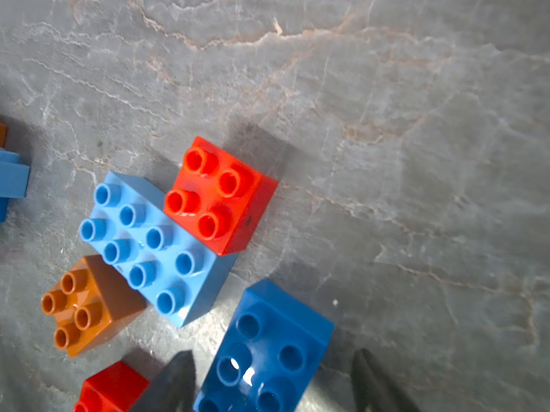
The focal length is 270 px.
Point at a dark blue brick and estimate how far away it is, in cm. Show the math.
Position in the image: (282, 328)
Edges: (218, 349), (305, 389)
Span in pixels = sqrt((305 - 218)^2 + (389 - 349)^2) = 96 px
Physical span: about 3.1 cm
Distance from the camera = focal length * physical span / span in pixels = 270 * 3.1 / 96 = 8.7 cm
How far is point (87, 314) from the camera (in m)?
0.122
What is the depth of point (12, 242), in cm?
16.9
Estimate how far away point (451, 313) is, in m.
0.088
